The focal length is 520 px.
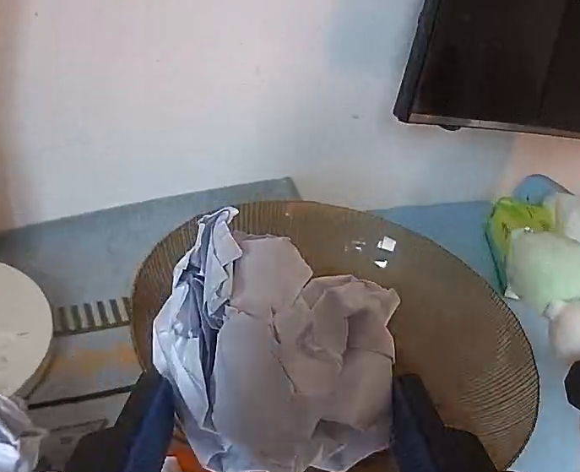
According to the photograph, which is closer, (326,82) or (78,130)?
(78,130)

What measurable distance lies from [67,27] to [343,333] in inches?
12.68

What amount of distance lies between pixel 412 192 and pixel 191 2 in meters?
0.36

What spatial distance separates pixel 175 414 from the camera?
116 millimetres

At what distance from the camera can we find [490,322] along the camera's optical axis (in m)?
0.37

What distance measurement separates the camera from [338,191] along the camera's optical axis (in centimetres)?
56.2

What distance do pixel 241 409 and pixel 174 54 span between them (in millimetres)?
342

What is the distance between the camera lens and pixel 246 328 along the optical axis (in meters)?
0.11

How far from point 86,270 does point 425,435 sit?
1.217 ft

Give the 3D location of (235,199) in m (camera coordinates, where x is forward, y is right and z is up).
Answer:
(0.488, -0.052, 0.034)

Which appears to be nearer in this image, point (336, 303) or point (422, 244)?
point (336, 303)

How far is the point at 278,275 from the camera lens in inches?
4.73

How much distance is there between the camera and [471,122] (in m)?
0.43

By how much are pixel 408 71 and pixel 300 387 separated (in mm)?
333

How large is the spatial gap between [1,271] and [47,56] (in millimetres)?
167

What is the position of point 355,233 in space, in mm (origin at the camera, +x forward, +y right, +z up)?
(431, 55, 2)

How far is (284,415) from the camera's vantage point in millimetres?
109

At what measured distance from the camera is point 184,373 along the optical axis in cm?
11.2

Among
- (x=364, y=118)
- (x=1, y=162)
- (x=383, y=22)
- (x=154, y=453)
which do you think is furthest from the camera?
(x=364, y=118)

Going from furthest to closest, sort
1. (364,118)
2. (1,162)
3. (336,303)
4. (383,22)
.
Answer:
(364,118) → (383,22) → (1,162) → (336,303)

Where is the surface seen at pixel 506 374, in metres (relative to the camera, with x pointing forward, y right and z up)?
(0.331, 0.152, -0.095)

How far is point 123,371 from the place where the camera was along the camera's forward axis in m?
0.33

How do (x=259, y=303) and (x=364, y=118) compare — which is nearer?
(x=259, y=303)
